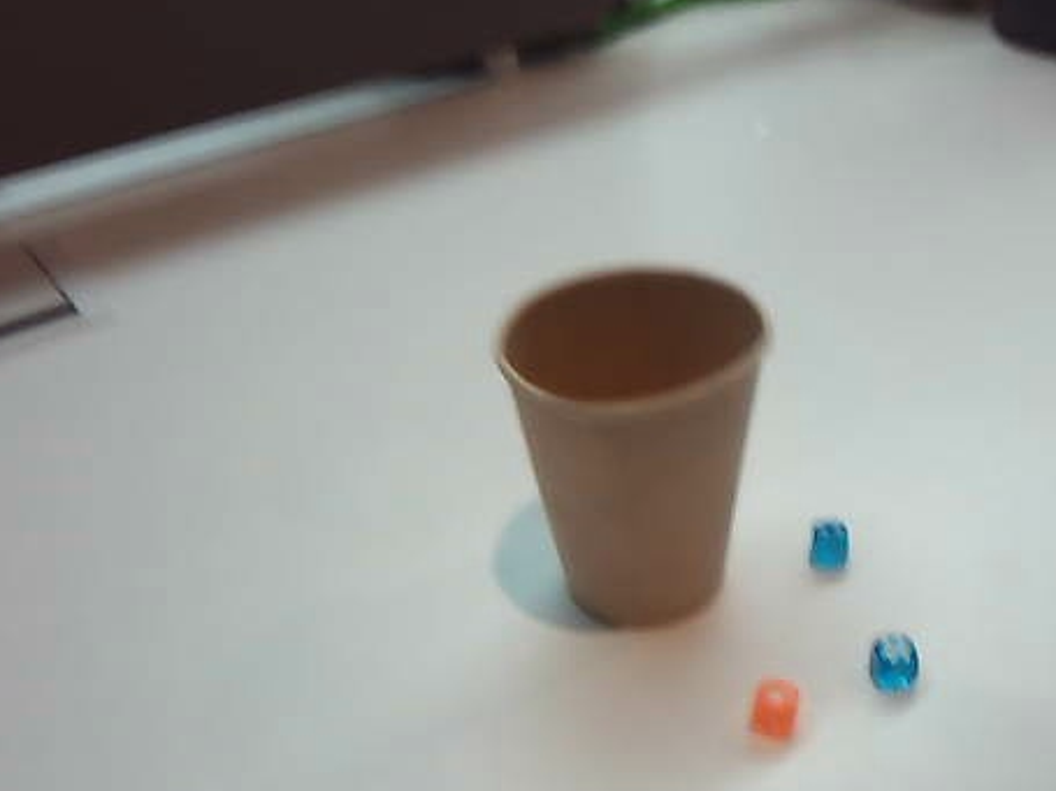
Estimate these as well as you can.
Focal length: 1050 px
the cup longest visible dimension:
10.7cm
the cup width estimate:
5.9cm
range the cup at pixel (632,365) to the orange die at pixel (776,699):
11.3cm
